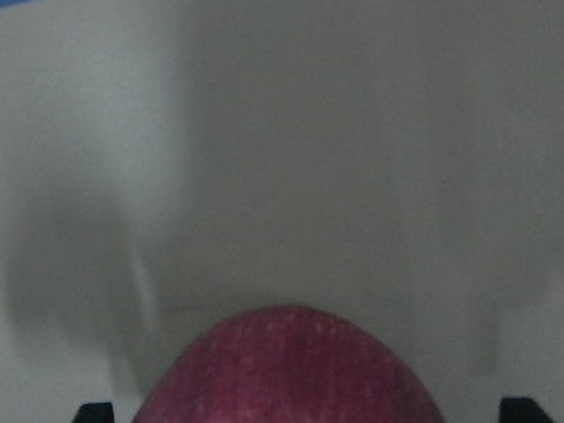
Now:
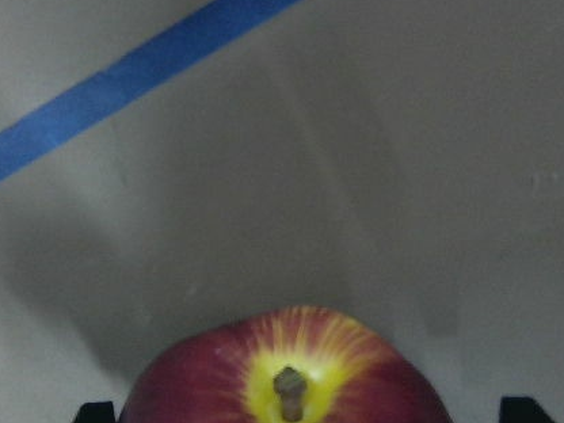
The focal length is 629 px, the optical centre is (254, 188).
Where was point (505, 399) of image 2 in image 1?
on the gripper
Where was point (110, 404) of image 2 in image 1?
on the gripper
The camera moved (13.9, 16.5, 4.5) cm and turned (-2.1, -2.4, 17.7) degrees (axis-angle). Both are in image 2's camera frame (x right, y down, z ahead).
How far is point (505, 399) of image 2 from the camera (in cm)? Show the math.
In image 1: it moves with the camera, so can't triangulate
Depth by eye ≈ 14.2 cm
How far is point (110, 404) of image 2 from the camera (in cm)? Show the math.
In image 1: it moves with the camera, so can't triangulate
Depth by eye ≈ 14.3 cm
